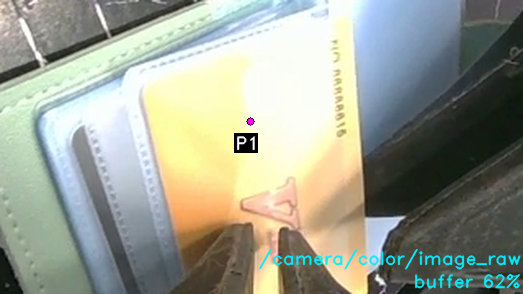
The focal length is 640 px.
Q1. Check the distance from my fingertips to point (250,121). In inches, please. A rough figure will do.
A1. 1

